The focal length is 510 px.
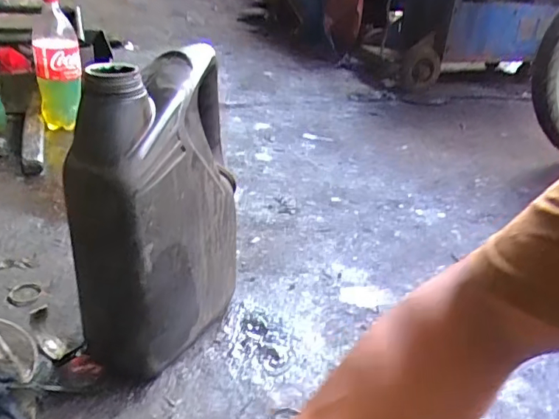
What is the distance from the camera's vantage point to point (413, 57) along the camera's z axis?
68.32 inches

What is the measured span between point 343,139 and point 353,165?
16.8cm

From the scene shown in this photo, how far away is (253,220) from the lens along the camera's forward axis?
0.932 m

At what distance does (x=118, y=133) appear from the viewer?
0.451 meters

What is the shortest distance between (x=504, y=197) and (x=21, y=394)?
0.959 m

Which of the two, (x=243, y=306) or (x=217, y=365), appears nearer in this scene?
(x=217, y=365)

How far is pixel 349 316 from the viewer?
0.716m

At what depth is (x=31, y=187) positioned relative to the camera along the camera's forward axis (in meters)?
0.996

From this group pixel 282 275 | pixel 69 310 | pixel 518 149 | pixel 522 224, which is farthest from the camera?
pixel 518 149

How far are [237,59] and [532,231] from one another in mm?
1593

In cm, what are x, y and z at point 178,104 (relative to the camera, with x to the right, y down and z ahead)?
(-9.9, -10.3, 50.2)

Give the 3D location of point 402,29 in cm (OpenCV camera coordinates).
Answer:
(48.3, -70.9, 201.5)

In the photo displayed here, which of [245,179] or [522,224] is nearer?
[522,224]

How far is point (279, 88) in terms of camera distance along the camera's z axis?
68.14 inches

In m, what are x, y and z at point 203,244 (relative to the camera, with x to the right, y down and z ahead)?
(-0.088, 0.040, 0.592)

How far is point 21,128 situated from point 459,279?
124.0 centimetres

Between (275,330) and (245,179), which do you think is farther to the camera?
(245,179)

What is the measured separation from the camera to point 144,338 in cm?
55.9

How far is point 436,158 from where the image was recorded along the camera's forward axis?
1.226m

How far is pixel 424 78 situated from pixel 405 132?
1.332 feet

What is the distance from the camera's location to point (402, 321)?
29.8 centimetres

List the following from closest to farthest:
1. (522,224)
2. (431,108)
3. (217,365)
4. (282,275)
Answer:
1. (522,224)
2. (217,365)
3. (282,275)
4. (431,108)

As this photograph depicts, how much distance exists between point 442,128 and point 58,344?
1171 mm
